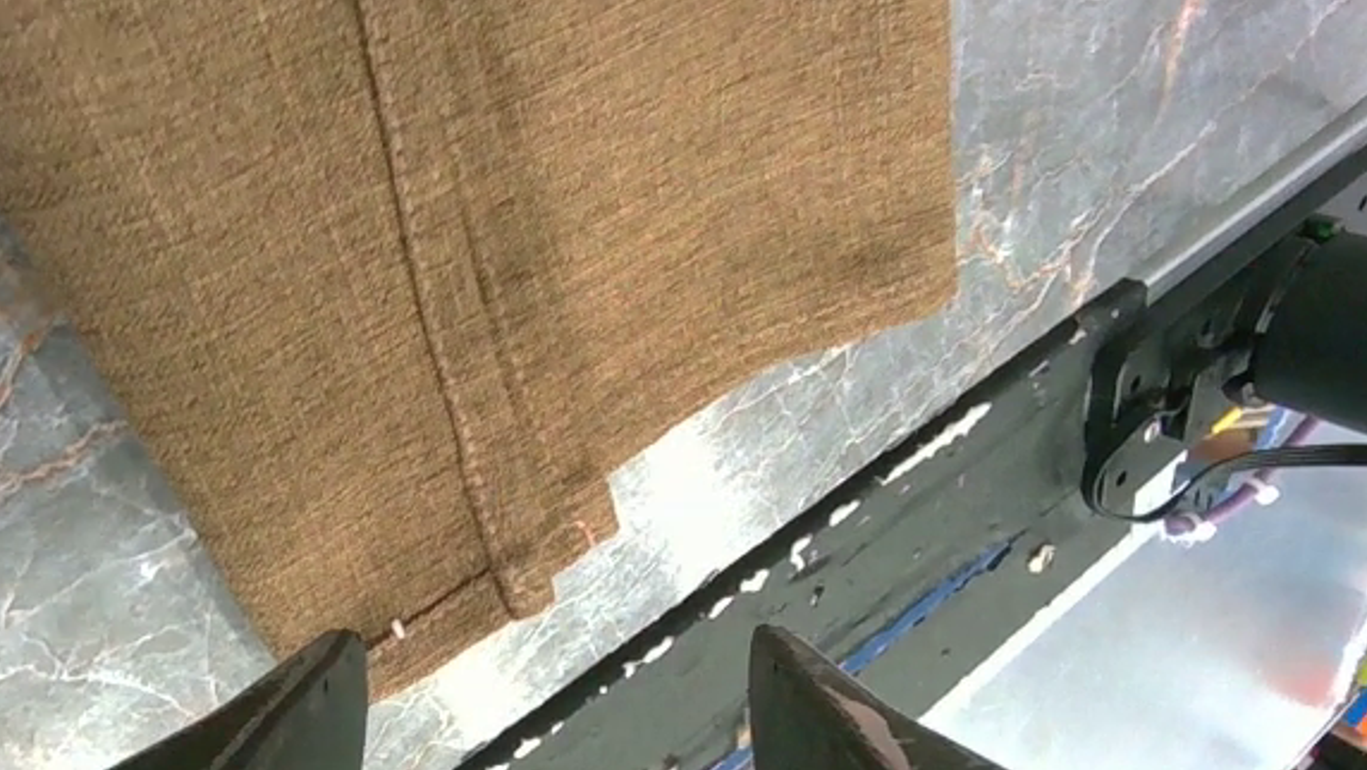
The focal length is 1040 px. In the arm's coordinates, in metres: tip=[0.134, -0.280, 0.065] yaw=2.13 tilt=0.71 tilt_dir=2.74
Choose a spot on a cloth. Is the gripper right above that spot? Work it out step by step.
Cloth: pixel (440, 194)
Going straight down, the gripper lands at: (403, 523)
Error right in the picture ≈ 0.010 m
Error up in the picture ≈ 0.056 m
Picture right, in the arm's axes = (cos(yaw), sin(yaw)) = (cos(2.13), sin(2.13)) = (-0.531, 0.848)
Picture up, in the arm's axes = (-sin(yaw), cos(yaw)) = (-0.848, -0.531)
Move = error right × picture right + error up × picture up = 0.010 × (-0.531, 0.848) + 0.056 × (-0.848, -0.531) = (-0.053, -0.021) m
New position = tip + move = (0.134, -0.280) + (-0.053, -0.021) = (0.081, -0.301) m
Distance to move = √((-0.053)² + (-0.021)²) = 0.057 m
Lined up (within 0.02 m)? 0.057 ≥ 0.02, so no
